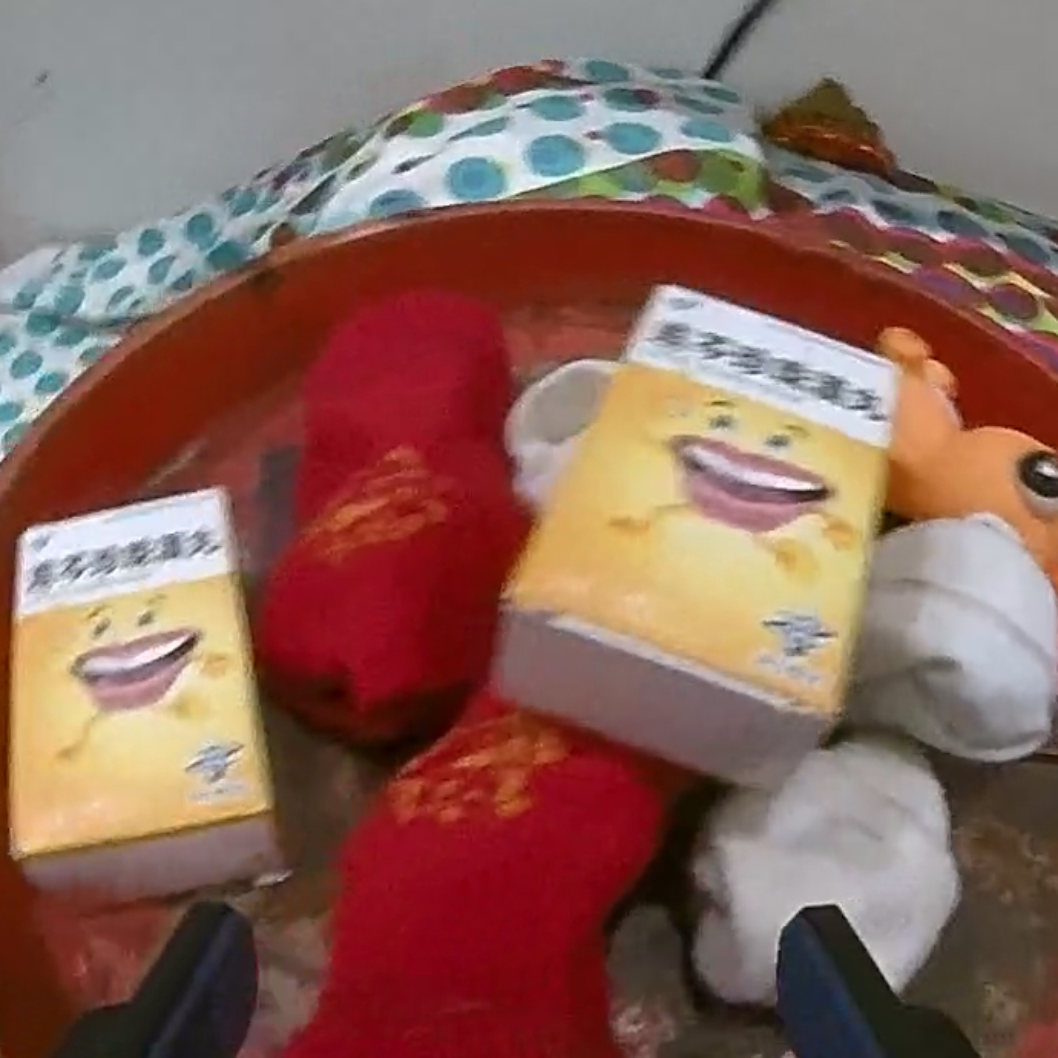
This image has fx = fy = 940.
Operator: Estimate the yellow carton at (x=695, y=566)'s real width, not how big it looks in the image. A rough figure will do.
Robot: The yellow carton at (x=695, y=566) has a width of 0.05 m.
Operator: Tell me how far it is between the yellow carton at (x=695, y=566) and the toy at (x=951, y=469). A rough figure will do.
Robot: Measured point to point, the yellow carton at (x=695, y=566) and the toy at (x=951, y=469) are 0.11 m apart.
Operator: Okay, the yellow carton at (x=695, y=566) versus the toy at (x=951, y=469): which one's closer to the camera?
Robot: Looking at the yellow carton at (x=695, y=566) and the toy at (x=951, y=469), what sits nearer the lens is the yellow carton.
